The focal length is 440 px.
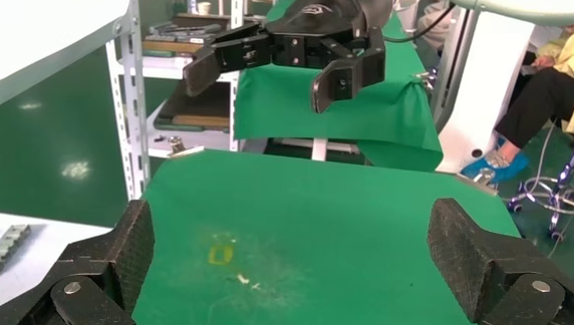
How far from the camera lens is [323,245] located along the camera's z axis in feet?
2.104

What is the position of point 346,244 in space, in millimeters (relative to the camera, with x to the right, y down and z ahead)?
(87, 121, 647)

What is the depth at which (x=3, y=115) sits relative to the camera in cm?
252.9

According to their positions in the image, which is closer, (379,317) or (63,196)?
(379,317)

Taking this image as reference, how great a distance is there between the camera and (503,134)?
6.470 ft

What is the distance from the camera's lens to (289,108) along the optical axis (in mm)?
1444

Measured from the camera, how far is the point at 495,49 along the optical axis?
191.6cm

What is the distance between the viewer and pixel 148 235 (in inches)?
5.65

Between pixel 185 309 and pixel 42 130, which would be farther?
pixel 42 130

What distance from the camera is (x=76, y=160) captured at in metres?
2.205

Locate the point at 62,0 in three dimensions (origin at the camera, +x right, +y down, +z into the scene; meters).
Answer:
(-0.288, -0.208, 0.551)

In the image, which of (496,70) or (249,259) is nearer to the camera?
(249,259)

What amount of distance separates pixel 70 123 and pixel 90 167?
525 mm

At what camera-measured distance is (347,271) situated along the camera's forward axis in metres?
0.597

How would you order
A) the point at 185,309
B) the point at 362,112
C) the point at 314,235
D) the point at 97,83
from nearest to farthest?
1. the point at 185,309
2. the point at 314,235
3. the point at 362,112
4. the point at 97,83

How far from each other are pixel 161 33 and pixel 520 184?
2.028m

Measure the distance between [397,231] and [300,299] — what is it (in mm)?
223

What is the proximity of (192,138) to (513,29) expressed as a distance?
1.389 meters

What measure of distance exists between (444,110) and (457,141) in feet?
0.525

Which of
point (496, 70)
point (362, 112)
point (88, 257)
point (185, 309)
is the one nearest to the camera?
point (88, 257)

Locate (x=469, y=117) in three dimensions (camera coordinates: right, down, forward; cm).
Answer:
(82.4, -20.0, 204.7)

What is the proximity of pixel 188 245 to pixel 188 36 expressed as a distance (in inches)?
52.32

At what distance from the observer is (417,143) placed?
1.426 m
